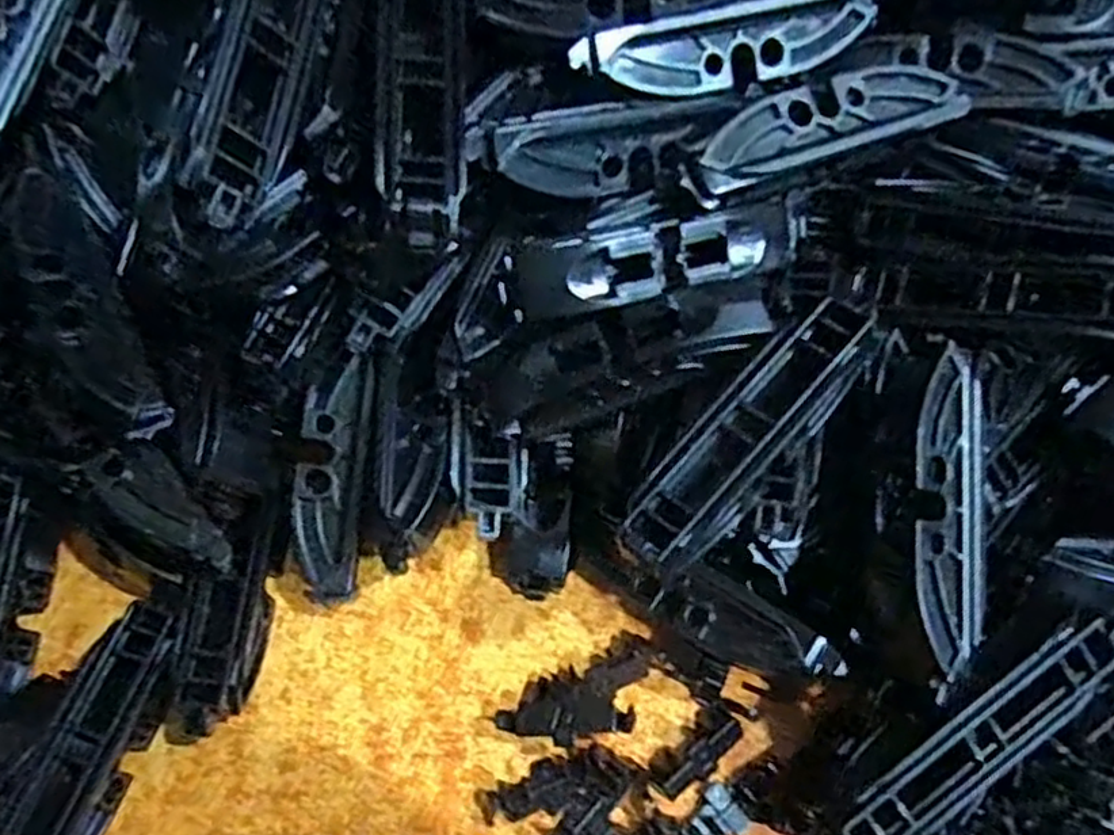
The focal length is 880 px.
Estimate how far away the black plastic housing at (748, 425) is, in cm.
19.9
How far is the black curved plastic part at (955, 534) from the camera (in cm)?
19.4
